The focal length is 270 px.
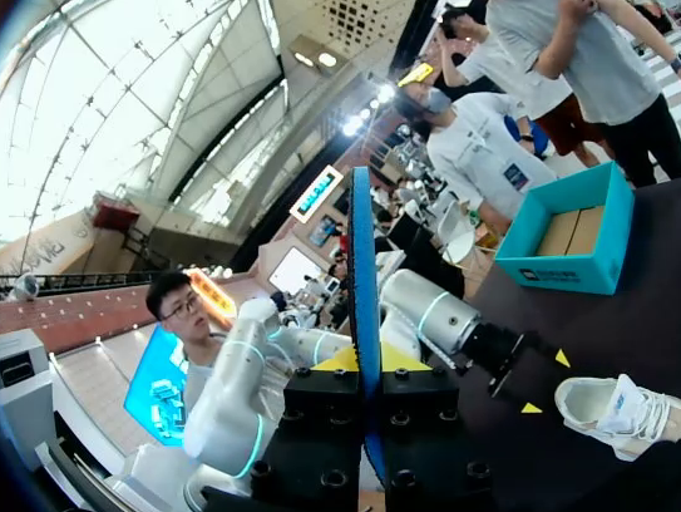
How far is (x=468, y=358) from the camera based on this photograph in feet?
1.289

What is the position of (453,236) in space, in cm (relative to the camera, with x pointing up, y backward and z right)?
(17.4, -224.4, 102.2)

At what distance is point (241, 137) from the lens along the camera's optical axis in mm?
5977

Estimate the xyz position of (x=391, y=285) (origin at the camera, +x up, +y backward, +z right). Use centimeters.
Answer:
(-5.7, -50.3, 9.9)

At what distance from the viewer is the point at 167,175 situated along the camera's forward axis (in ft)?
15.796

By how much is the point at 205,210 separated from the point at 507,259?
23.402 ft

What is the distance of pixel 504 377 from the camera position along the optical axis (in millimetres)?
343

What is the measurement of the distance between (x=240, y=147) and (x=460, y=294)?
640.9 centimetres

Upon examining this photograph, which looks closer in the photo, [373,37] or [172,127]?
[172,127]

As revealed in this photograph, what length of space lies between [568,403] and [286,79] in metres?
7.834

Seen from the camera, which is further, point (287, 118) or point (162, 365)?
point (287, 118)

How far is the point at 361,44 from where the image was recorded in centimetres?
524.1

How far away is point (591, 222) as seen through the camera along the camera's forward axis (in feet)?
1.603

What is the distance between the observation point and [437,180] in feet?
15.586

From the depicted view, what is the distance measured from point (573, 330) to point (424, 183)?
4966 millimetres

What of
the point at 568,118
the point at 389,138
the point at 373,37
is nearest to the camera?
the point at 568,118

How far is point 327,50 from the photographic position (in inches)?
212.91
